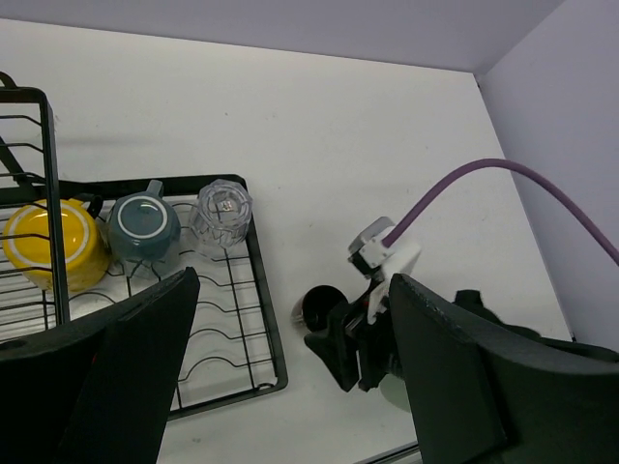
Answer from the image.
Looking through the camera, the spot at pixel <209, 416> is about 472mm away.
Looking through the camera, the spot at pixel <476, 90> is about 879mm away.
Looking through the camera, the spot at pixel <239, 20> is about 630mm away.
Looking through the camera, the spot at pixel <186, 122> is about 592mm away.
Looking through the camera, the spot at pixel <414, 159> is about 737mm away.
